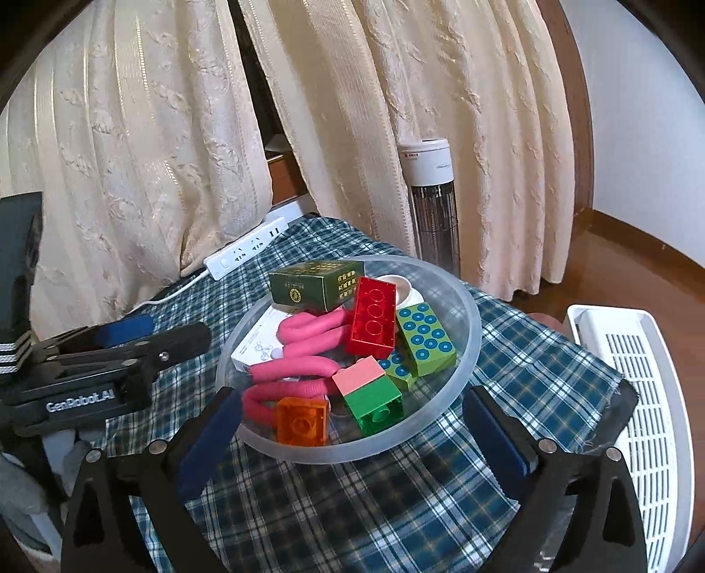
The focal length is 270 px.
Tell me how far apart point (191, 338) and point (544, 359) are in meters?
0.238

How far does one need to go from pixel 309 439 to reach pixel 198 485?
10.2 centimetres

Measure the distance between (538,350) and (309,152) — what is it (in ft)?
1.865

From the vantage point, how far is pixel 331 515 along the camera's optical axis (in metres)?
0.131

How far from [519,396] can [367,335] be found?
0.388ft

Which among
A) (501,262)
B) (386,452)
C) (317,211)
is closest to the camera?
(386,452)

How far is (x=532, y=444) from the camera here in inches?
2.53

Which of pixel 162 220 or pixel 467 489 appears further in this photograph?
pixel 162 220

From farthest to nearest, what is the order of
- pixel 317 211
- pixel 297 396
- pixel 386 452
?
pixel 317 211 > pixel 297 396 > pixel 386 452

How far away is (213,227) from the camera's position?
1.638 feet

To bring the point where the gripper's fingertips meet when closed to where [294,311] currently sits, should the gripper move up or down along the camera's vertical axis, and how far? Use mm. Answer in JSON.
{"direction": "up", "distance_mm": 35}

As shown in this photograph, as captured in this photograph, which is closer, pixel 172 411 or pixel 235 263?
pixel 172 411

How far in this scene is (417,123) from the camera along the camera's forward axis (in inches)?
22.79

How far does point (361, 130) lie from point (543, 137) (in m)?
0.871

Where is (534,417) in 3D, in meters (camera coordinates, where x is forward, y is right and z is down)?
(0.138, 0.117, 0.070)

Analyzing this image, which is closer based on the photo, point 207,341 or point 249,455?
point 207,341

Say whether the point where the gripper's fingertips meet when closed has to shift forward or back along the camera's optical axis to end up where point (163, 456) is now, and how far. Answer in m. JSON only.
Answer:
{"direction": "back", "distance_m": 0.071}

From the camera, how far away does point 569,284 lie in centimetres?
116.5

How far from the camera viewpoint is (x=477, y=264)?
2.800 feet

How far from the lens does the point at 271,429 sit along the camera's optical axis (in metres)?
0.180

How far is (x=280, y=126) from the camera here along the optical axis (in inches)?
20.52

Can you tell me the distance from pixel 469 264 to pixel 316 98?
714 mm

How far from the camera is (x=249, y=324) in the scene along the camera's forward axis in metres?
0.268

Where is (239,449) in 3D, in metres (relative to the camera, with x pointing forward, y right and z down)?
(0.183, -0.093, 0.112)

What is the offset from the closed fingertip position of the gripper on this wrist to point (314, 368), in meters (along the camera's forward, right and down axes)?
(0.066, -0.031, 0.007)

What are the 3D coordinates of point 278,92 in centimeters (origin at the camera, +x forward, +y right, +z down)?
(42.1, -16.0, -45.9)

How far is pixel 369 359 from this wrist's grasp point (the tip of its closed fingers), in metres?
0.054
